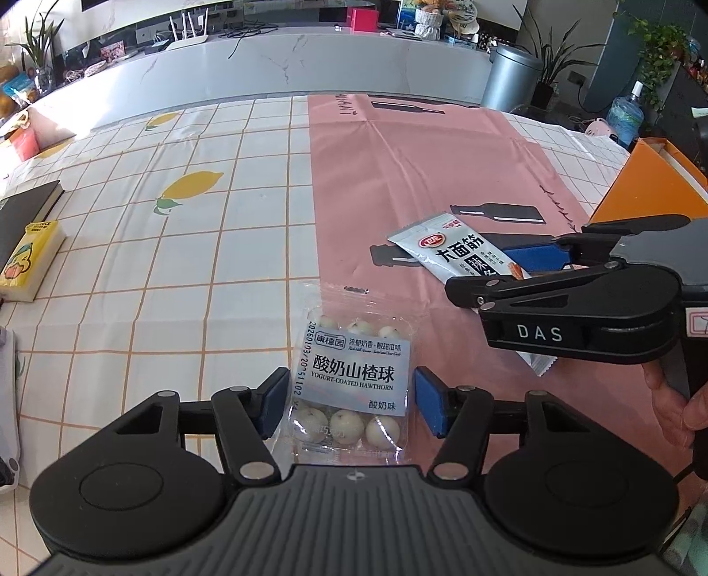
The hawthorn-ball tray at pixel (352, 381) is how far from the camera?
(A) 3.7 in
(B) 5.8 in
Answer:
(B)
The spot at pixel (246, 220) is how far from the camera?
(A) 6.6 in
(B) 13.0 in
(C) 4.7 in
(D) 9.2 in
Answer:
(D)
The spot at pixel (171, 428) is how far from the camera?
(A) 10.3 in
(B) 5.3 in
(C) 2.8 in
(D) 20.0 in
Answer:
(C)
